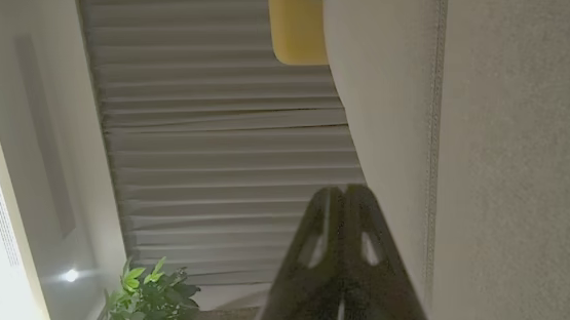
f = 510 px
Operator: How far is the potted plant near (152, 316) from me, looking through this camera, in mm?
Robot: 3641
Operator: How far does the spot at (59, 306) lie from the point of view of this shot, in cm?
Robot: 396.3
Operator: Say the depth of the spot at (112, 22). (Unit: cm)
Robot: 386.0
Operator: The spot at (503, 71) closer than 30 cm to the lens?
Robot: Yep
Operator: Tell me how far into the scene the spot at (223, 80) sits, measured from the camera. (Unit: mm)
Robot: 3960
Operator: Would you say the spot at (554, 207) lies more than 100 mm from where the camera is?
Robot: Yep
